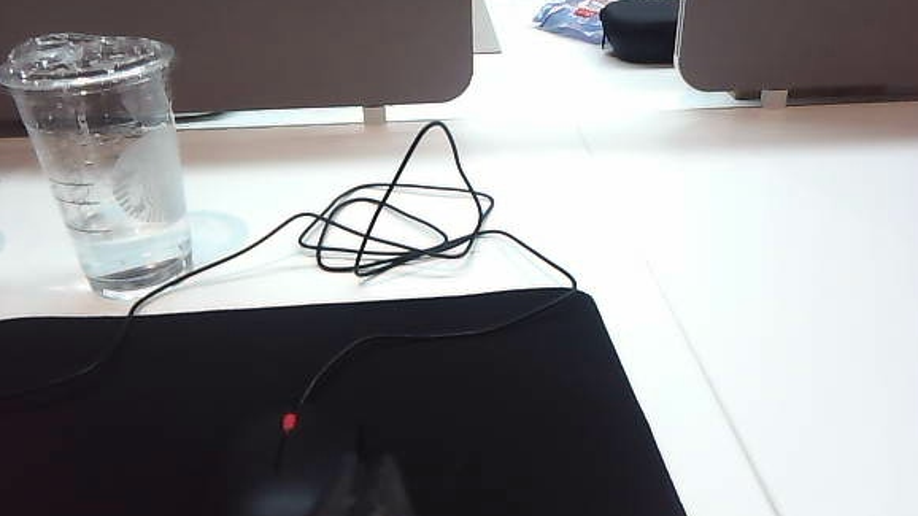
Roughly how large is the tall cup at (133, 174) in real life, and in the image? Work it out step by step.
True size: about 16.0 cm
Edges: (71, 34), (178, 273)
Apparent size = sqrt((178 - 71)^2 + (273 - 34)^2) = 262 px
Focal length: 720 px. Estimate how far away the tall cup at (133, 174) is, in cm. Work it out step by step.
Distance = focal length * true size / apparent size = 720 * 16.0 / 262 = 44.0 cm
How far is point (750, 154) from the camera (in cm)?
63.4
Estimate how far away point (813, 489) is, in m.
0.301
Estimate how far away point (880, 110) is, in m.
0.726
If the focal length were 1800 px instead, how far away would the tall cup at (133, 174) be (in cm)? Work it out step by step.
Distance = focal length * true size / apparent size = 1800 * 16.0 / 262 = 109.9 cm
